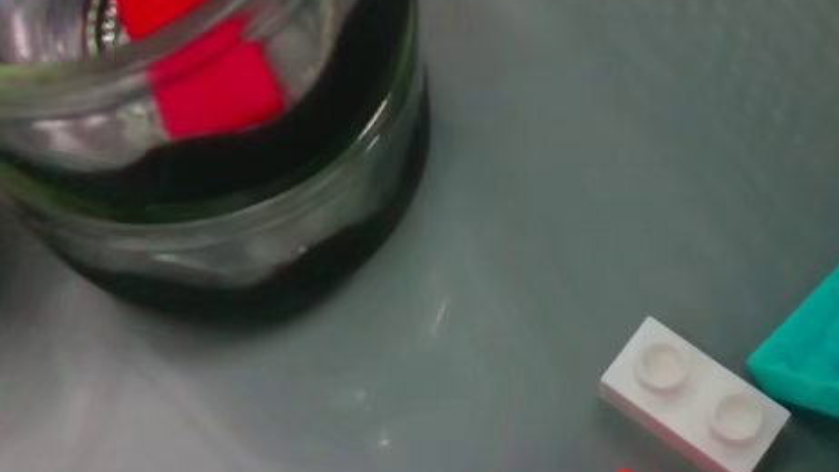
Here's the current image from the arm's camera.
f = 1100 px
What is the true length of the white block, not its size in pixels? about 1.2 in
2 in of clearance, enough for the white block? yes
